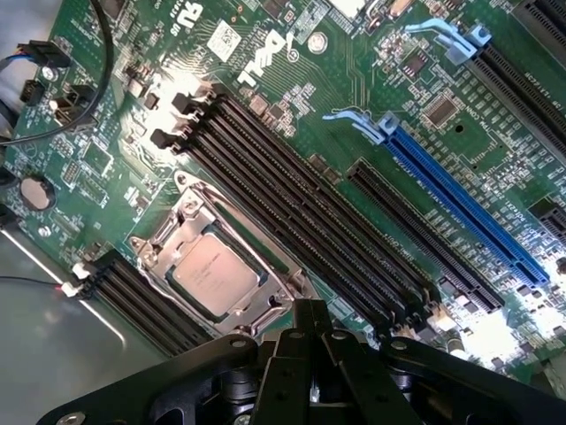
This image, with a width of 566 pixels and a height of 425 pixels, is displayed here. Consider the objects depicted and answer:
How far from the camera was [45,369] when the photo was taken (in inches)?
7.68

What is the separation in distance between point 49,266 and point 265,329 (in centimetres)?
15.6

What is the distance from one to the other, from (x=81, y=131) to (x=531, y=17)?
0.691ft

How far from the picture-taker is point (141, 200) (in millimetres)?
197

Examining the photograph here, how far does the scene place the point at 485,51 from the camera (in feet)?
0.394

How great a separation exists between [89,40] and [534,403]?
0.220m

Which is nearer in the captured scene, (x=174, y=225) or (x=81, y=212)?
(x=174, y=225)

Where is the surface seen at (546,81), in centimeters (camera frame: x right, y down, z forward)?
(9.8, -5.0, 12.8)

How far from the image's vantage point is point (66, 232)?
22.4 cm

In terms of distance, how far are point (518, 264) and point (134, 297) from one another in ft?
0.698

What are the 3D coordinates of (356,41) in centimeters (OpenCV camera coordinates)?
(3.0, -7.1, 14.0)

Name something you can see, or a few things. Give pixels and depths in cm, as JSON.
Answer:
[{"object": "cpu", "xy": [214, 274], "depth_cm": 19.3}, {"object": "green motherboard", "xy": [292, 88], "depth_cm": 15.3}, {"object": "metal-framed socket", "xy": [178, 225], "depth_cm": 19.1}]

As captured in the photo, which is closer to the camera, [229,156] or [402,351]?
[402,351]

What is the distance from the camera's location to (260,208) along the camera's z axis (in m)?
0.173

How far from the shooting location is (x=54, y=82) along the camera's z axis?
185 mm

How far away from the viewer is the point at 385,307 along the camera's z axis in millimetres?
174

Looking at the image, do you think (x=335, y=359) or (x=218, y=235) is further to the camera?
(x=218, y=235)

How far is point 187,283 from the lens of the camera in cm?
20.1
